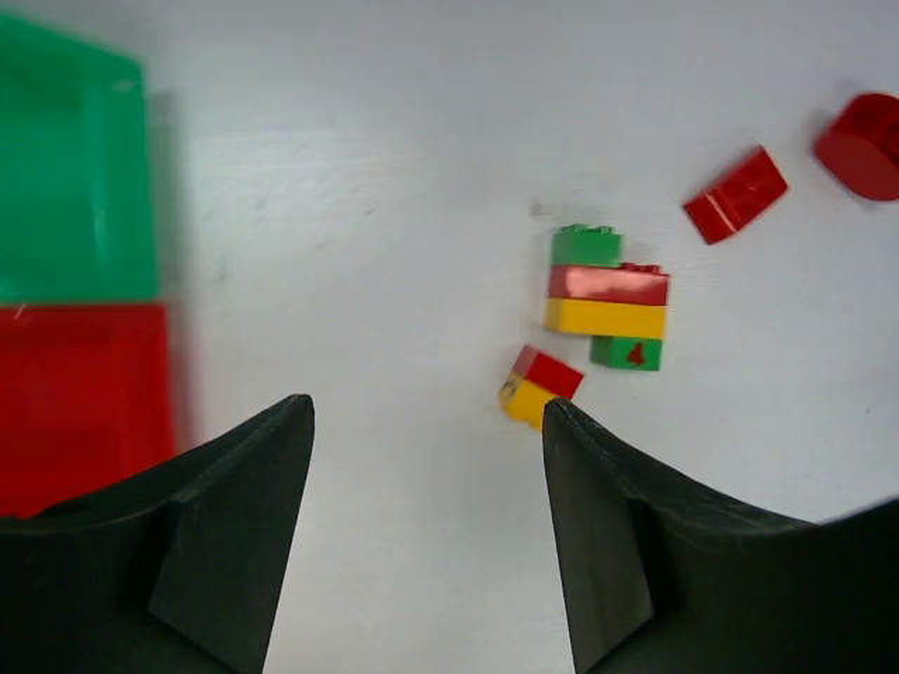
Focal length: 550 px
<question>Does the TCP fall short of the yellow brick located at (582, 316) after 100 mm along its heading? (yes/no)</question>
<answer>Yes</answer>
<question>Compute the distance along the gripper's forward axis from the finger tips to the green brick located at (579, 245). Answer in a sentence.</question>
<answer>The forward distance from the fingertips along the approach axis to the green brick located at (579, 245) is 6.2 in.</answer>
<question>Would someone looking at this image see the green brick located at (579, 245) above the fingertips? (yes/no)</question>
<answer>Yes.</answer>
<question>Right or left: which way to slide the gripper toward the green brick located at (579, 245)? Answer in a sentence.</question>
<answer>In the photo, the green brick located at (579, 245) is found to the right of the gripper.</answer>
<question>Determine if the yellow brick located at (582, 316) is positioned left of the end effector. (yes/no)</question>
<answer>No</answer>
